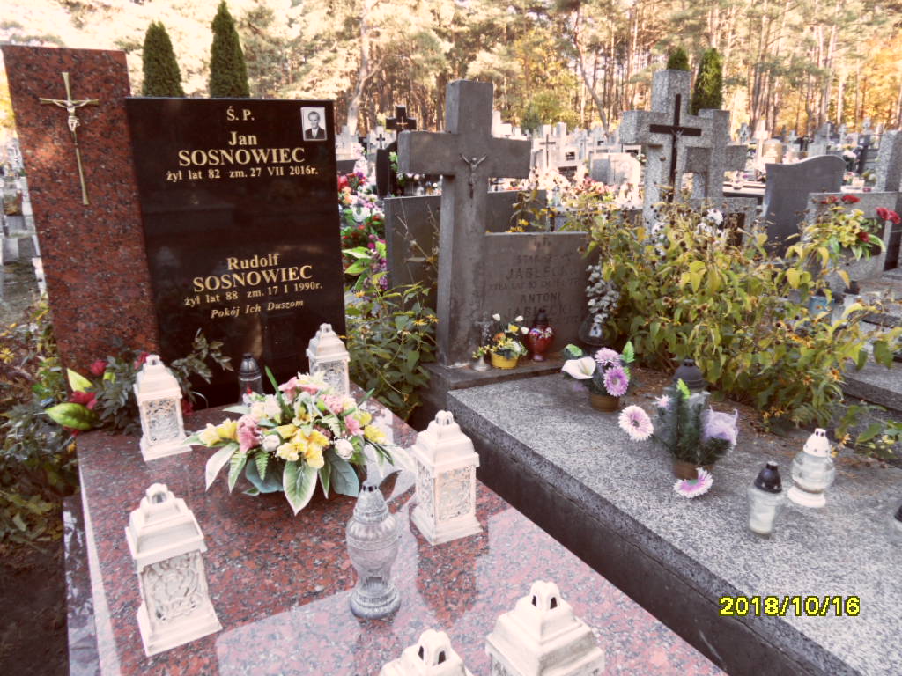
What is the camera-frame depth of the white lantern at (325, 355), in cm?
213.4
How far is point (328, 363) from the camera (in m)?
2.071
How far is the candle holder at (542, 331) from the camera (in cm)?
256.6
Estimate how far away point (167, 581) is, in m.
1.208
